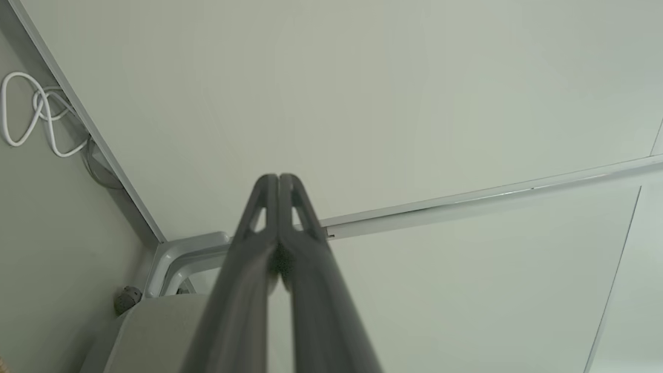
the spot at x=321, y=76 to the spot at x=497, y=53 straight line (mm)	321
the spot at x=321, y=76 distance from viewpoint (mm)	666
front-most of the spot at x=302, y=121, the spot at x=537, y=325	spot at x=302, y=121
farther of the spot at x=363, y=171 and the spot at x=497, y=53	spot at x=363, y=171
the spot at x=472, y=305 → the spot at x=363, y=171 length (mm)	565
